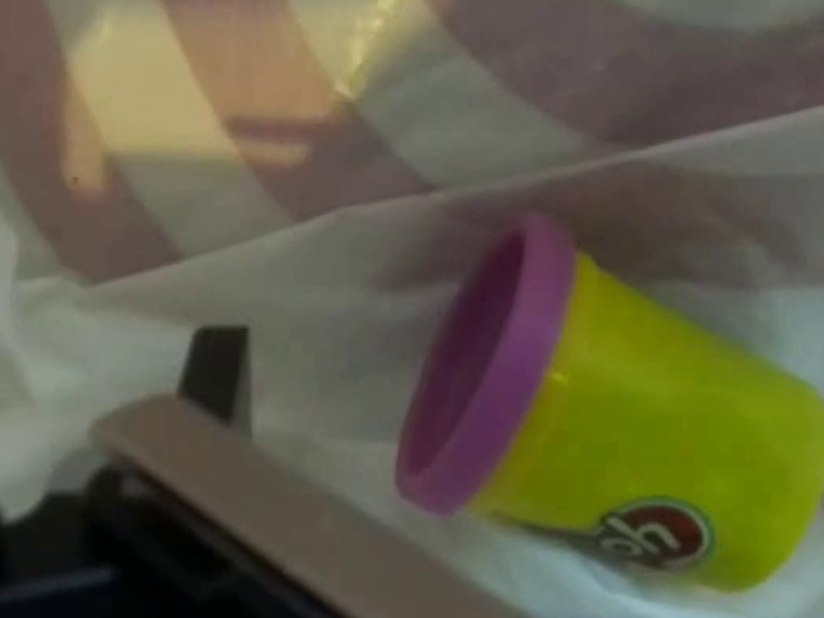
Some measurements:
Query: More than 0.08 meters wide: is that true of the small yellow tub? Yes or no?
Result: No.
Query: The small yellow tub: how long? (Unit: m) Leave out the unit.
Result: 0.066
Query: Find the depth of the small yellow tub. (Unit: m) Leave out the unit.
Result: 0.178
